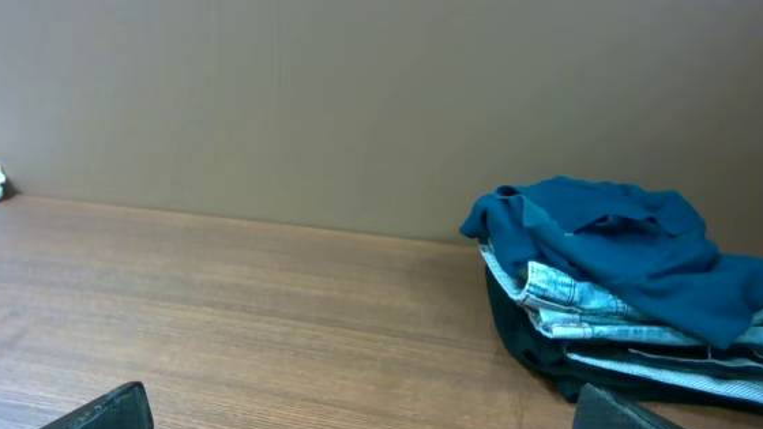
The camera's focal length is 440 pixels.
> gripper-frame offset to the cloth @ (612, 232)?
Right by 228 millimeters / down by 94 millimeters / forward by 320 millimeters.
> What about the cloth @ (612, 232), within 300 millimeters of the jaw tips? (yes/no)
No.
